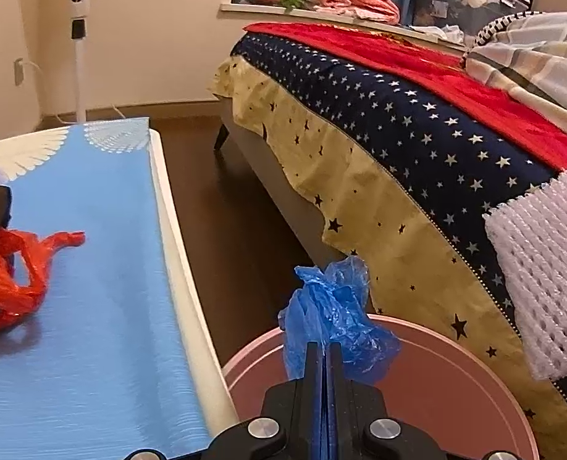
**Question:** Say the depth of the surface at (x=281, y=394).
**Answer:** 3.7 inches

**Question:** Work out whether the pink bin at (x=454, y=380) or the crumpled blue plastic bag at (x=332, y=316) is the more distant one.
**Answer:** the pink bin

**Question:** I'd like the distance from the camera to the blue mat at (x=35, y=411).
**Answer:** 6.7 inches

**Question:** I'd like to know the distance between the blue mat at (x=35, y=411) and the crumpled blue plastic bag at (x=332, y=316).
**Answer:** 7.2 inches

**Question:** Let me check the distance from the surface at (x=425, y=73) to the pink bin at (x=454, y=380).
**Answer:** 15.9 inches

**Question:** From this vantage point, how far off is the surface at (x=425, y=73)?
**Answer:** 18.7 inches

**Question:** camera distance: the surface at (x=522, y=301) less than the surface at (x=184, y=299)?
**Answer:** yes

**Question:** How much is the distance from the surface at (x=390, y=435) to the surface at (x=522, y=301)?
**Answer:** 4.2 inches

